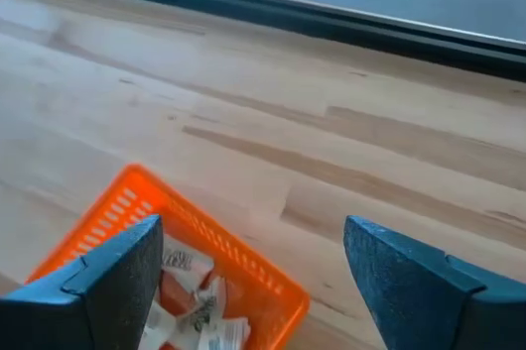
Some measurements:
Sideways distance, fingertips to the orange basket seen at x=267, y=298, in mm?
Right 20 millimetres
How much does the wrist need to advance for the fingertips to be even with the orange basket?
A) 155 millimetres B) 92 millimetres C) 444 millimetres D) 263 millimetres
B
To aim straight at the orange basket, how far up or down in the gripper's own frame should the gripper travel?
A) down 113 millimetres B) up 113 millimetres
A
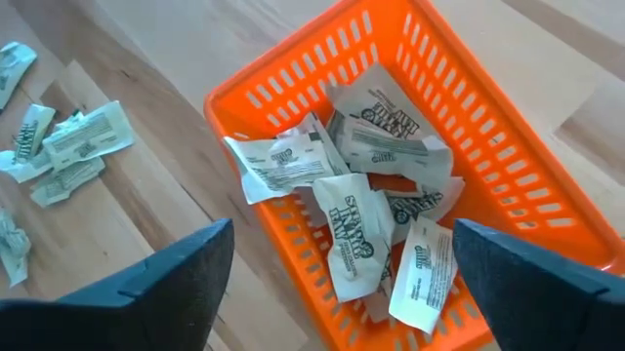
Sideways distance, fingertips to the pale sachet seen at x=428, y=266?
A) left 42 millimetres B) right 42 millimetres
B
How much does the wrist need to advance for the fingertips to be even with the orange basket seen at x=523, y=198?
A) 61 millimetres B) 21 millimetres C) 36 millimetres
C
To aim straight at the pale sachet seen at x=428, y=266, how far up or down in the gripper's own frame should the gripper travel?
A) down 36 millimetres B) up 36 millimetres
A
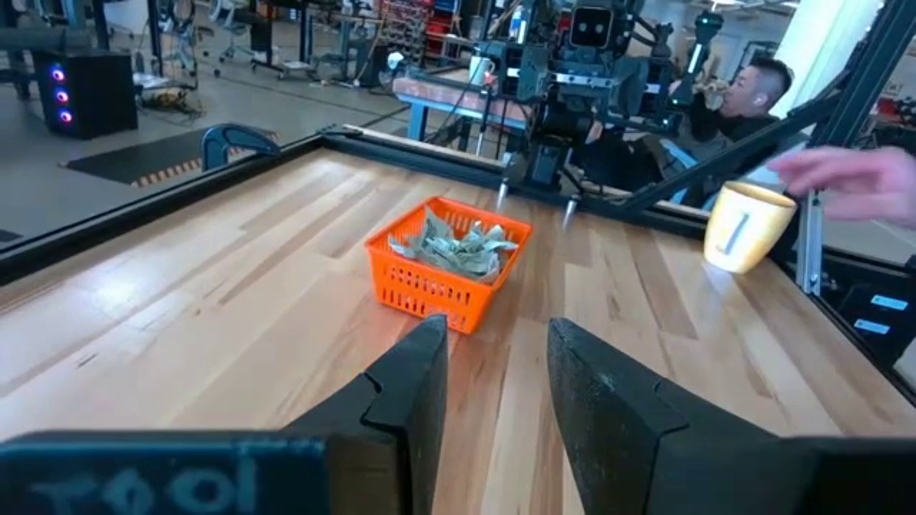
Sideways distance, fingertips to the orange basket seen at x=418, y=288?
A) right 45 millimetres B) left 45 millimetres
B
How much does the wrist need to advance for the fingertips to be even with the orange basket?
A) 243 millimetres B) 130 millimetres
A
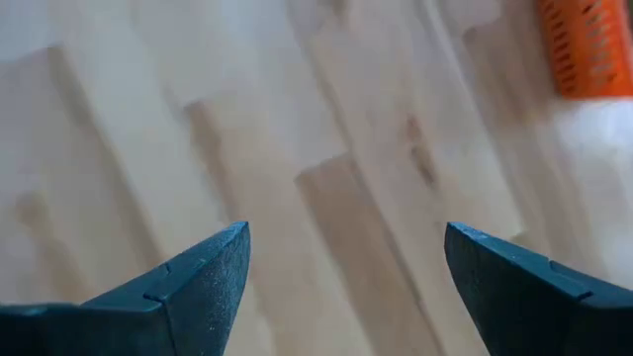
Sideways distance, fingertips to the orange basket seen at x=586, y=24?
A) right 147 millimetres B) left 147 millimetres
A
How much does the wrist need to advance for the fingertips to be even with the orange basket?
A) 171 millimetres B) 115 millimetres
B
